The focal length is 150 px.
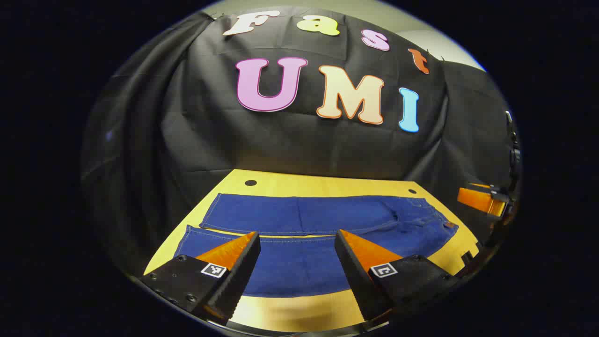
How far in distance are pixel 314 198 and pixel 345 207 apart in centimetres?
12.2

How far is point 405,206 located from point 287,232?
0.462 m

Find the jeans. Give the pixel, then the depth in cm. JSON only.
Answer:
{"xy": [318, 219], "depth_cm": 42.3}

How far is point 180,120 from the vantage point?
552mm

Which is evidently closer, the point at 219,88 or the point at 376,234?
the point at 376,234

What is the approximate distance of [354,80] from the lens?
501 mm

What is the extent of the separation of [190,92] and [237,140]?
41.3cm

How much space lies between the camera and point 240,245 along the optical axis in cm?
10.8

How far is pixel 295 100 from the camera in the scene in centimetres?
56.3

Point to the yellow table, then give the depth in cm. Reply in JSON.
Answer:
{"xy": [289, 184], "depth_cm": 65.3}

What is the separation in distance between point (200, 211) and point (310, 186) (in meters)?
0.451

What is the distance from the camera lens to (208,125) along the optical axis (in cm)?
60.9

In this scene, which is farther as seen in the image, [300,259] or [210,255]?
[300,259]

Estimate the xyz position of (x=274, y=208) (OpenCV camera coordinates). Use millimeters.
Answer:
(-80, 138, 471)

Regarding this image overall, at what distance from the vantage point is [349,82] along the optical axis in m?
0.507

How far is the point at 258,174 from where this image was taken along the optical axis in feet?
2.384

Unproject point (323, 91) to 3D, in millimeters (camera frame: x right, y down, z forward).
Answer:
(98, -372, 539)

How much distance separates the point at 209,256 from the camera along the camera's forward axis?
0.264 ft

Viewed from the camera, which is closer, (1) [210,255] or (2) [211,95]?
(1) [210,255]
